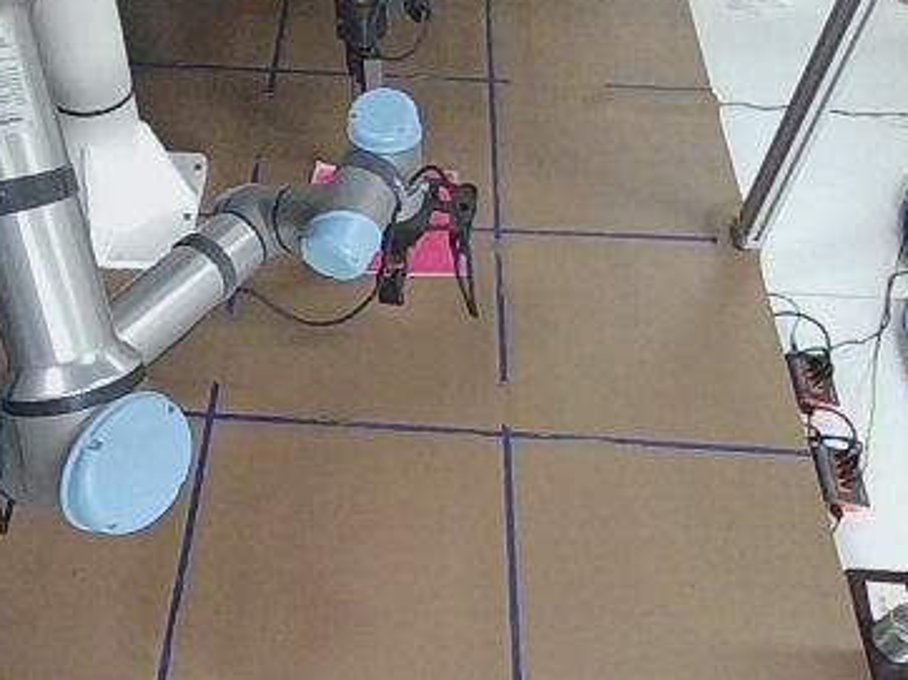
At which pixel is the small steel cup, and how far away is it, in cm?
(906, 631), 109.6 cm
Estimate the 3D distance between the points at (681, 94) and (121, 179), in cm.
101.6
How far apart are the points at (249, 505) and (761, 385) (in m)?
0.728
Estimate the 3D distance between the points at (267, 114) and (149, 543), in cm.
87.2
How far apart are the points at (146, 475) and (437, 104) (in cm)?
116.6
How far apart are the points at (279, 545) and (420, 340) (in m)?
0.390
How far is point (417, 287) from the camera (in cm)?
139.5
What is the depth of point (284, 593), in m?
1.105
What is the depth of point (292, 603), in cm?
109.7
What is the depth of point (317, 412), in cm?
125.9
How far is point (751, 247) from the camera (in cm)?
141.3
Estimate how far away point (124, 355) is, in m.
0.726
